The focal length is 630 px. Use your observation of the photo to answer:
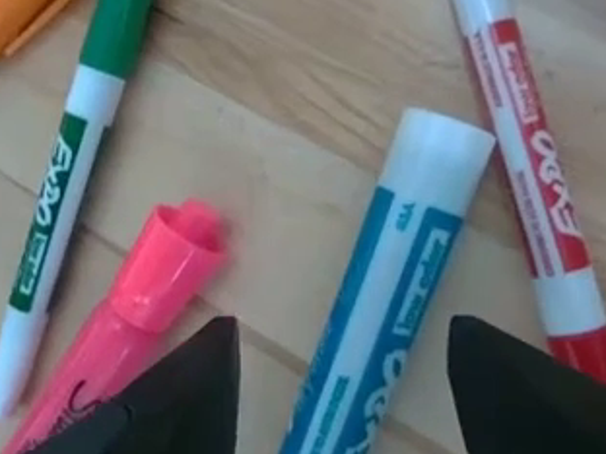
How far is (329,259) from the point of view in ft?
0.454

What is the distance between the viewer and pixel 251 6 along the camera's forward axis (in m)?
0.139

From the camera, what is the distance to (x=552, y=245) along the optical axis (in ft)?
0.388

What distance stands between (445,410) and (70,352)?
3.29 inches

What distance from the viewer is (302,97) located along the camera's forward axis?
0.138 m

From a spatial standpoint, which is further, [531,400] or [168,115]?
[168,115]

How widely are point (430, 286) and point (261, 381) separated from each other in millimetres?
47

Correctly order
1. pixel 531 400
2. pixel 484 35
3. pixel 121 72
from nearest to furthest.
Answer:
1. pixel 531 400
2. pixel 484 35
3. pixel 121 72

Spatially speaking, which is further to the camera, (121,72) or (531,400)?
(121,72)

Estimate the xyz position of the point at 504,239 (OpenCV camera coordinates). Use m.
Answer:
(0.041, 0.003, 0.129)

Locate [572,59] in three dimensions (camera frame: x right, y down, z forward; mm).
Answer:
(52, -33, 124)

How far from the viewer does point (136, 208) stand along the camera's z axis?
0.488ft

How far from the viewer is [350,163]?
0.446 feet

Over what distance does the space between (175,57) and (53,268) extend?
0.058 metres

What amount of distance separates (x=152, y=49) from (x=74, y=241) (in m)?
0.050

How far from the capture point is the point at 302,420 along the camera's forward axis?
4.98 inches

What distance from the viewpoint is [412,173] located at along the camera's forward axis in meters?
0.117
